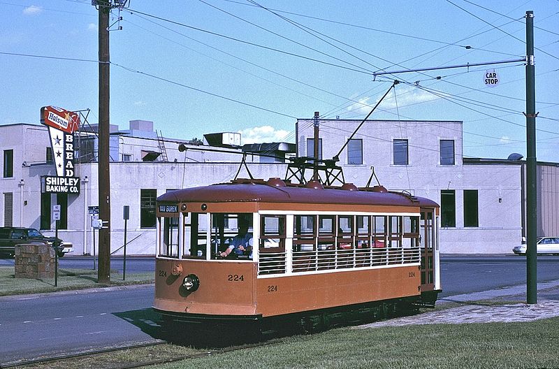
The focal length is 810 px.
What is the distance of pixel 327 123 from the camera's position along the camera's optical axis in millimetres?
54000

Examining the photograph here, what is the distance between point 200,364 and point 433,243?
9.23m

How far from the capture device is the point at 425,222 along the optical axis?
18.6 meters

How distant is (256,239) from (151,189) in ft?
128

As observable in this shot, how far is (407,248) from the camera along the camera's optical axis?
17.5 m

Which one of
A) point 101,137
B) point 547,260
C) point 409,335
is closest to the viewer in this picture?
point 409,335

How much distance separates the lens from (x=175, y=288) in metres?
13.8

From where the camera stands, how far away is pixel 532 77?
744 inches

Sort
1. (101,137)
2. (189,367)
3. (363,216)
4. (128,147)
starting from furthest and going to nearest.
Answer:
(128,147), (101,137), (363,216), (189,367)

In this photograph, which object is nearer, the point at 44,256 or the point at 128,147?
the point at 44,256

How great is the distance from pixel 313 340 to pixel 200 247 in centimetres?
264

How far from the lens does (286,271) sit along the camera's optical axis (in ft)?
45.5

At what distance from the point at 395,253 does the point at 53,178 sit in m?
35.5

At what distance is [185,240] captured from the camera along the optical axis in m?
14.2

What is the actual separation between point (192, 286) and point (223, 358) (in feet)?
7.15

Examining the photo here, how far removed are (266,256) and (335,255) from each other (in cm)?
195

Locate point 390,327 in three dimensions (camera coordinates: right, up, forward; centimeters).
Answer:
(202, -260, 1484)

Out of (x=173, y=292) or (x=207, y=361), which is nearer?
(x=207, y=361)

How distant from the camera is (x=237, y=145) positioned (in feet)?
215

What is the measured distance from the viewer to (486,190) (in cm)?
5541

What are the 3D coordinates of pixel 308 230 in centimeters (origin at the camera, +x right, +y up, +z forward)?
(53, -84, 1480)

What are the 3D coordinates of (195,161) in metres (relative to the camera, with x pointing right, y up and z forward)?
(-5.37, 1.46, 52.44)
